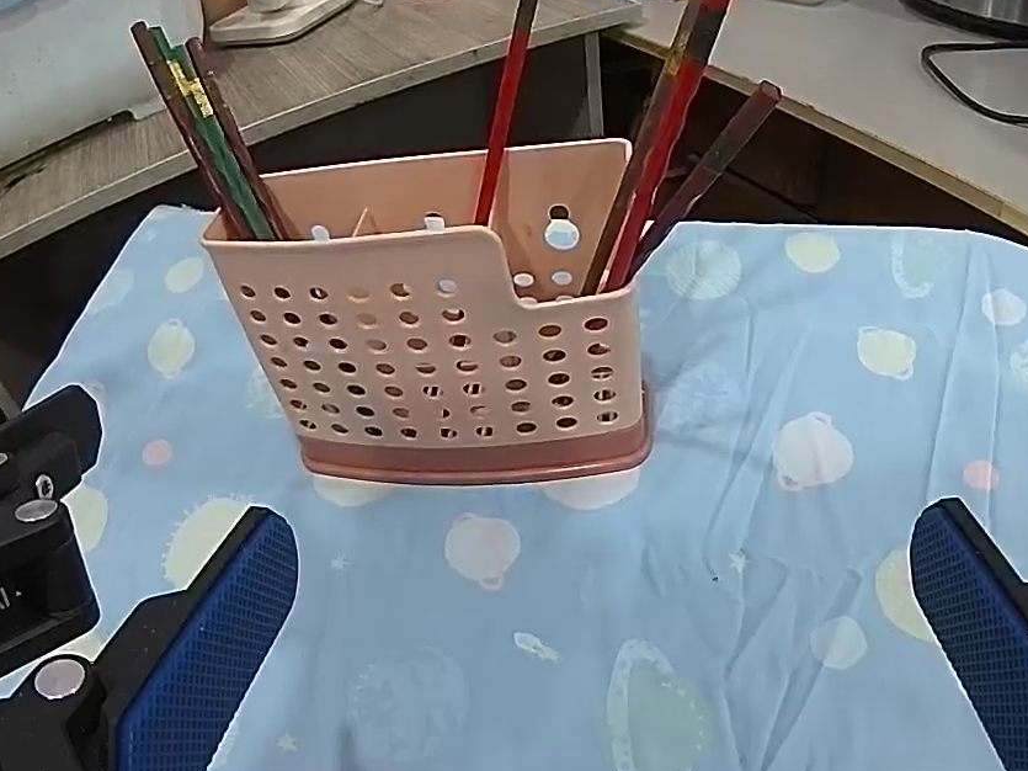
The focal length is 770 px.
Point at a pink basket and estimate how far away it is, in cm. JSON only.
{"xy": [419, 350], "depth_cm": 31.8}
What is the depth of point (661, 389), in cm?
40.3
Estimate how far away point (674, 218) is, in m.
0.277
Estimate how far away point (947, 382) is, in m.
0.382
